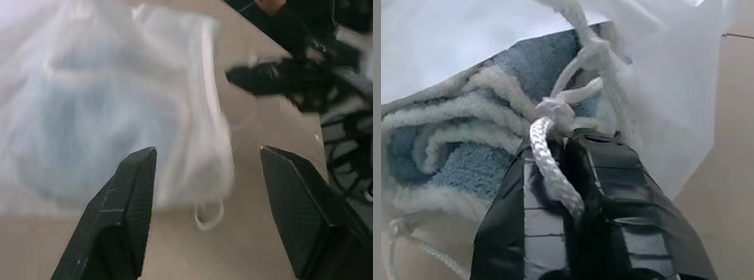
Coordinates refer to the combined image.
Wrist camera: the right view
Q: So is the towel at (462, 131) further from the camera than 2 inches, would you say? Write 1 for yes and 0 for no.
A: 1
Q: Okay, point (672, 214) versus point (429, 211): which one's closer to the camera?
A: point (672, 214)
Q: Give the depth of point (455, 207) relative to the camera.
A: 4.1 inches
